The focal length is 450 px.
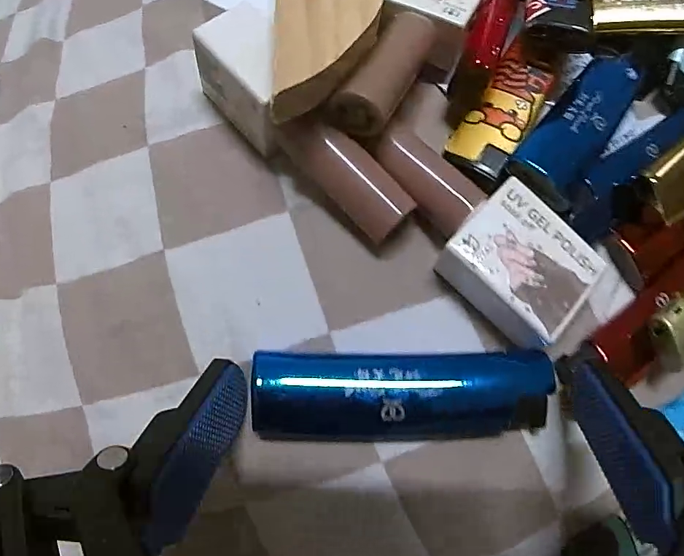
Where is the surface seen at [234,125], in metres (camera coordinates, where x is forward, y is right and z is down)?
(0.136, -0.036, -0.048)

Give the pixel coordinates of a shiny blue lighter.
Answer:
[402,392]

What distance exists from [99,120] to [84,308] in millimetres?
66

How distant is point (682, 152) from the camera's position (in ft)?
0.37

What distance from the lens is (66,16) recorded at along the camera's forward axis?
149 millimetres

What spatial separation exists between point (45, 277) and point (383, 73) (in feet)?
0.39

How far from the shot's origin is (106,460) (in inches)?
2.91

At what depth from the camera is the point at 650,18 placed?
0.12 metres

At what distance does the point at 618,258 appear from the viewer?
0.13m

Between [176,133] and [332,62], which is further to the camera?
[176,133]

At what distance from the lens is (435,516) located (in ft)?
0.35

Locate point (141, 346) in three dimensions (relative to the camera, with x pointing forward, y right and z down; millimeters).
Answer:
(117, -57, 20)

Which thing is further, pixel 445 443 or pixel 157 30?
pixel 157 30

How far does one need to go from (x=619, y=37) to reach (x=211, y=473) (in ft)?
0.64

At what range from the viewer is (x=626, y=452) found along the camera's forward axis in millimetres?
71

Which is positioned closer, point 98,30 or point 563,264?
point 563,264

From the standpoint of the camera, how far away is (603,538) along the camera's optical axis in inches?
3.78

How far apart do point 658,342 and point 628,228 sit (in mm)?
40
